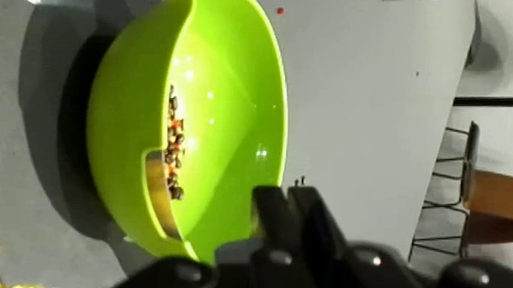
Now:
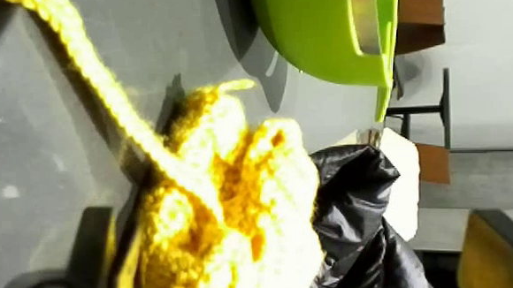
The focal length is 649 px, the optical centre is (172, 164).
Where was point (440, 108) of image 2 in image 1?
out of view
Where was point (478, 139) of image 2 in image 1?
out of view
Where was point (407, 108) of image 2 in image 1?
out of view
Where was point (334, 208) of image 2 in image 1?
out of view
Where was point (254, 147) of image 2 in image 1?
out of view
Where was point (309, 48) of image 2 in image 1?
[125, 221]
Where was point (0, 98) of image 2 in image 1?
out of view
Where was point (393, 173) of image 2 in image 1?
out of view
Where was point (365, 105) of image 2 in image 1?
out of view
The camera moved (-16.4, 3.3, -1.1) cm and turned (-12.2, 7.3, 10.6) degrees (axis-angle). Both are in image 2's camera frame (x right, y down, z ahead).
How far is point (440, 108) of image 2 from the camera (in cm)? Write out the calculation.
Same point in image 1: out of view, so can't triangulate
Estimated depth ≈ 483.0 cm
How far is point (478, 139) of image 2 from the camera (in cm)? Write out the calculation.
Same point in image 1: out of view, so can't triangulate
Estimated depth ≈ 513.6 cm
